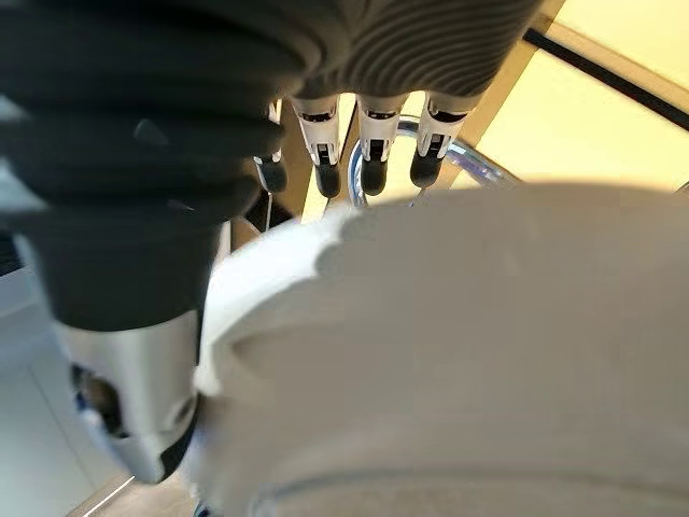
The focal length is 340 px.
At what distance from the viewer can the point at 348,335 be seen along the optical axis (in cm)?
8.7

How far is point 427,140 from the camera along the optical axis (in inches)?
6.11

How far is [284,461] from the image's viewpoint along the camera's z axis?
82 mm

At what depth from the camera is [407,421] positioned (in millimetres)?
80

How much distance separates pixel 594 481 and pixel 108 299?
4.06 inches

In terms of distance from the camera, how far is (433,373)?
0.270 ft

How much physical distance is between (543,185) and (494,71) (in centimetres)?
3.5

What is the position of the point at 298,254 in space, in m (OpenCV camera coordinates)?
(-0.008, -0.006, 0.095)

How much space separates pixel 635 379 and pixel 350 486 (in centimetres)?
6.9

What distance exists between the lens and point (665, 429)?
71 mm

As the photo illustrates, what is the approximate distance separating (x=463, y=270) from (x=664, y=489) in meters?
0.061

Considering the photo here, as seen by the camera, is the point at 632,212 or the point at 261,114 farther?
the point at 632,212

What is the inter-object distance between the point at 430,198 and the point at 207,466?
0.092m

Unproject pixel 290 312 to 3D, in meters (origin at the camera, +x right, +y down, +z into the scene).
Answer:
(-0.010, 0.010, 0.089)

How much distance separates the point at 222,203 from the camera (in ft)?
0.192

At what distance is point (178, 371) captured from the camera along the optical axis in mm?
73

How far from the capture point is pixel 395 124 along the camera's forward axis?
149mm

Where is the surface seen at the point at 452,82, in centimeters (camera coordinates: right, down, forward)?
(3.4, -5.2, 9.2)

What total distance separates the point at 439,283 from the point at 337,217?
34 millimetres
